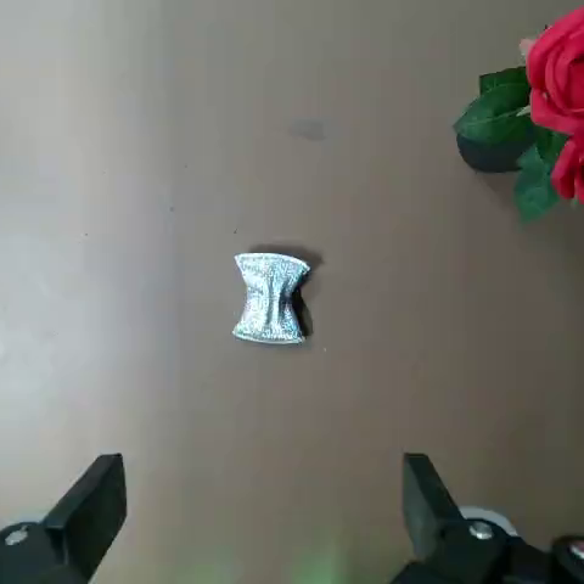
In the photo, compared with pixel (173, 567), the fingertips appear higher.
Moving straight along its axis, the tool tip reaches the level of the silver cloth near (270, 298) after 44cm.
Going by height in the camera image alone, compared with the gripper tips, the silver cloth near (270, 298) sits higher.
